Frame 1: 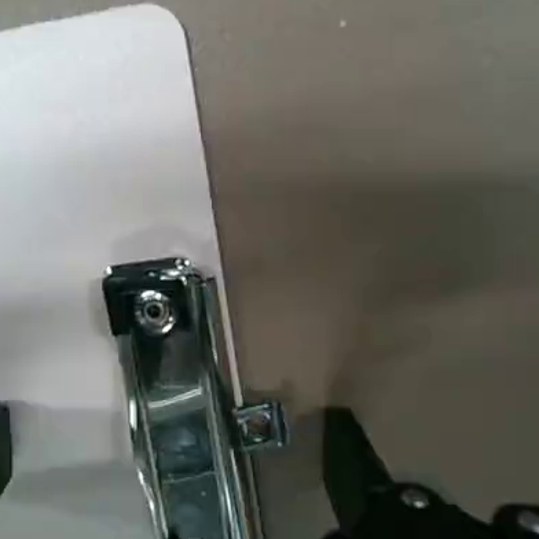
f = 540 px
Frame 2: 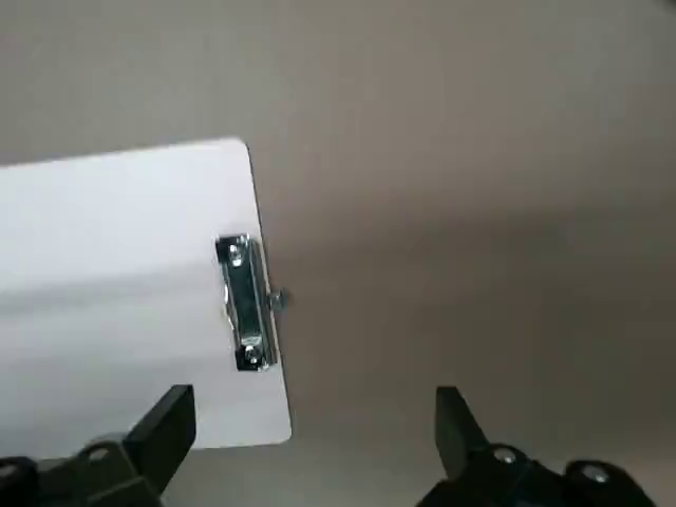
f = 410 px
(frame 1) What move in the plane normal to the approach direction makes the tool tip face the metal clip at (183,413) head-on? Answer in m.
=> Right 0.005 meters; up 0.011 meters
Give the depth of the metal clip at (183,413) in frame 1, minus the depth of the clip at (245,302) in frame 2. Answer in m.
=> -0.144 meters
